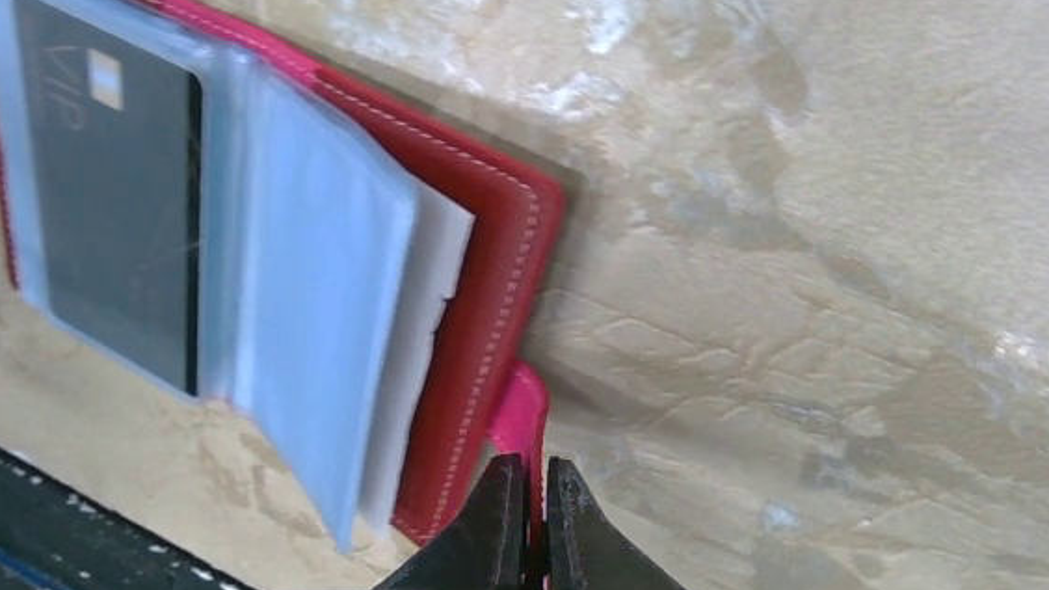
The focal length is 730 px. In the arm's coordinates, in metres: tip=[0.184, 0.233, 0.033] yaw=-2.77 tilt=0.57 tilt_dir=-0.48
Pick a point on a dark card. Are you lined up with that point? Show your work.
Dark card: at (114, 110)
Spot straight below the gripper: (578, 423)
Gap right in the image: about -0.101 m
Gap up in the image: about 0.066 m
Image right, in the arm's axes = (cos(yaw), sin(yaw)) = (cos(-2.77), sin(-2.77)) = (-0.932, -0.363)
Image up, in the arm's axes = (-sin(yaw), cos(yaw)) = (0.363, -0.932)
Move = gap right * image right + gap up * image up = -0.101 * (-0.932, -0.363) + 0.066 * (0.363, -0.932) = (0.118, -0.025) m
Goal = tip + move = (0.184, 0.233) + (0.118, -0.025) = (0.302, 0.208) m
Distance to move = sqrt(0.118^2 + (-0.025)^2) = 0.121 m
Lined up (within 0.02 m)? 0.121 >= 0.02, so no
